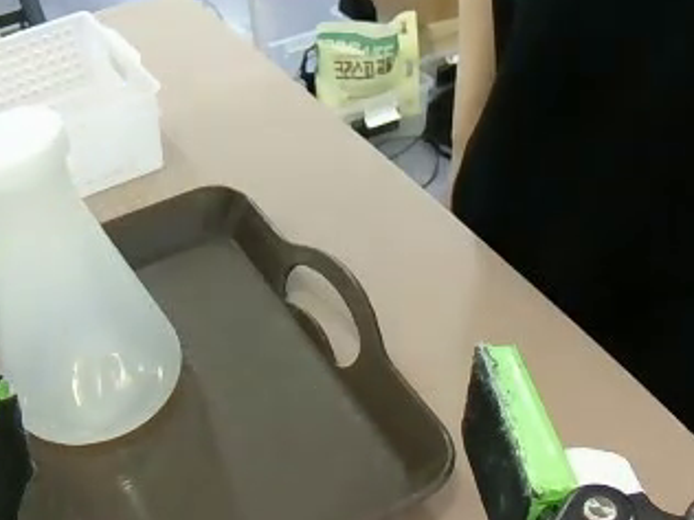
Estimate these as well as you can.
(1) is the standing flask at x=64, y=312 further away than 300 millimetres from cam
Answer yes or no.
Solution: yes
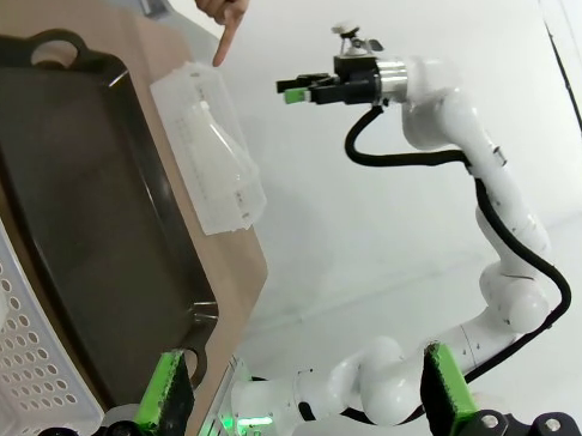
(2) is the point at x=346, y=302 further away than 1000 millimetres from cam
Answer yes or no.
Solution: yes
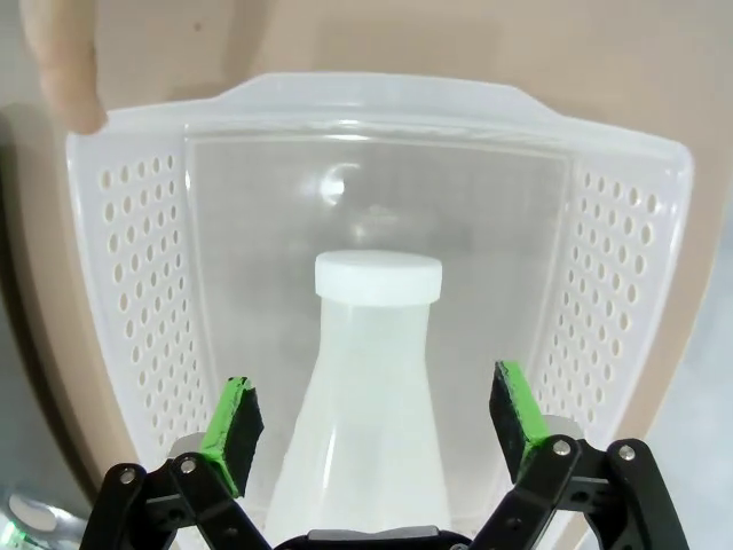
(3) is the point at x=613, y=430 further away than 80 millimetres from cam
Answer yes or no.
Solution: yes
